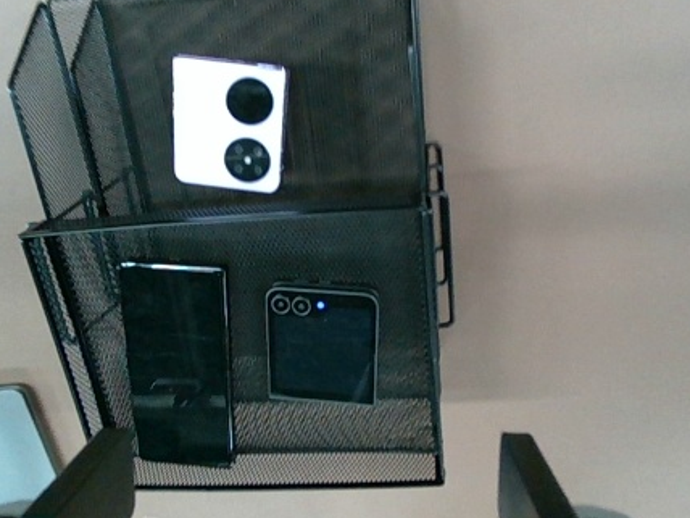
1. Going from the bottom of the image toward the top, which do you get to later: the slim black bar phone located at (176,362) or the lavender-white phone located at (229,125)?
The lavender-white phone
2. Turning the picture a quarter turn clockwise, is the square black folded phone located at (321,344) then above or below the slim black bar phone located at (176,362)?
Below
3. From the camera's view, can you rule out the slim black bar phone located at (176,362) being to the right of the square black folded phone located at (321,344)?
Yes
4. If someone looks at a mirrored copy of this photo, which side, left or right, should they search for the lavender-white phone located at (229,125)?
Right
